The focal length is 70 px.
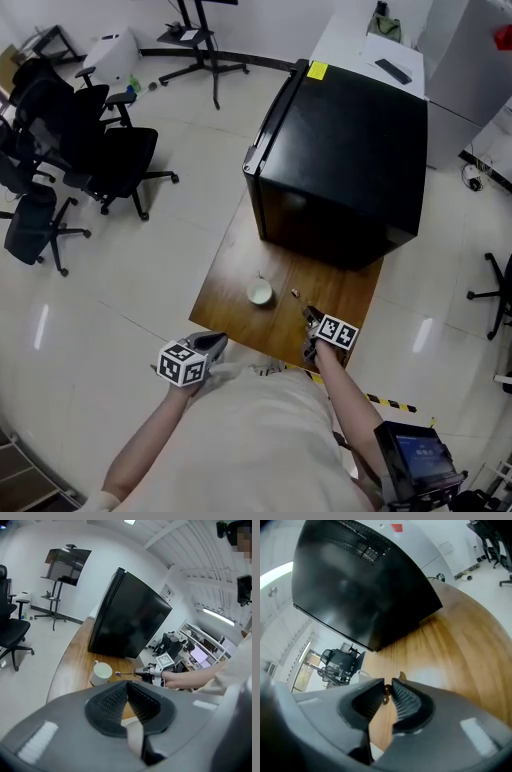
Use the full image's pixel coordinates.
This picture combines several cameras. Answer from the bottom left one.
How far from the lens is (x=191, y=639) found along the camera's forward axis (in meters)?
2.51

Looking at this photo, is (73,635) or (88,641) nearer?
(88,641)

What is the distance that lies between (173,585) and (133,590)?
8.176ft

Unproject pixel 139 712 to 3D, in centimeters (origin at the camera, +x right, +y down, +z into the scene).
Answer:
(1.9, 9.3, 8.2)

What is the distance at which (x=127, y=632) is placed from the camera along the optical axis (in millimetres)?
437

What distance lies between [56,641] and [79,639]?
1.23 m

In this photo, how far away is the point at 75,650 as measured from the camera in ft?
1.32

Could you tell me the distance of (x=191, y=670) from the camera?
1439mm

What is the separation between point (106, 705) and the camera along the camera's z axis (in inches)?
2.45

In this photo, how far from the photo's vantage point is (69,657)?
13.72 inches

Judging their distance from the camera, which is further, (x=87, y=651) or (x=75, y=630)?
(x=75, y=630)

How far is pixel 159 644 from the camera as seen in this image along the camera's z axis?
2.78 m

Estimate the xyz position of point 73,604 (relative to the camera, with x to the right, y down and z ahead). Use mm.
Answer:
(-1366, -1070, 1557)

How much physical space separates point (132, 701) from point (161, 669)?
242 mm

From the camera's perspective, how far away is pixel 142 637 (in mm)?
490

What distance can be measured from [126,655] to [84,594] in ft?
6.35
